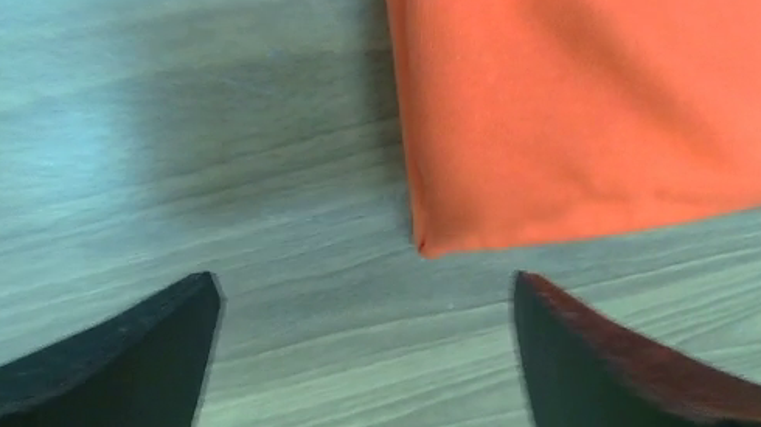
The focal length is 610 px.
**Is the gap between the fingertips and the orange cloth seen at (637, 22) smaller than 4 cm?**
nope

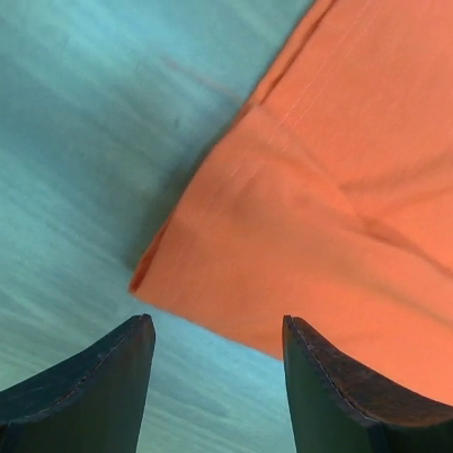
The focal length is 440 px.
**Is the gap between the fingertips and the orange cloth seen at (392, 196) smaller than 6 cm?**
nope

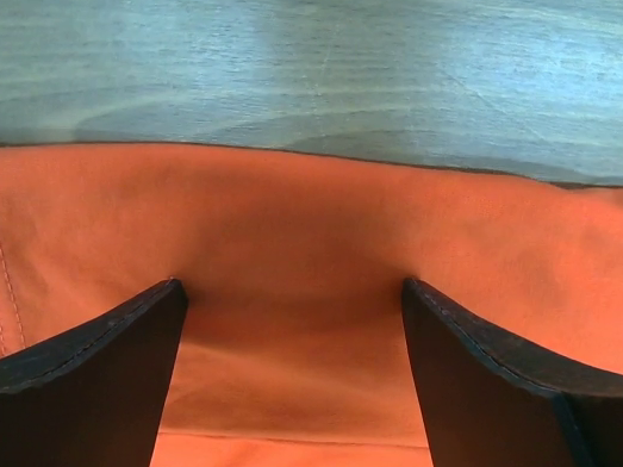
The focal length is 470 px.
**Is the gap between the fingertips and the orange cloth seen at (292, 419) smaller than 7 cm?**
yep

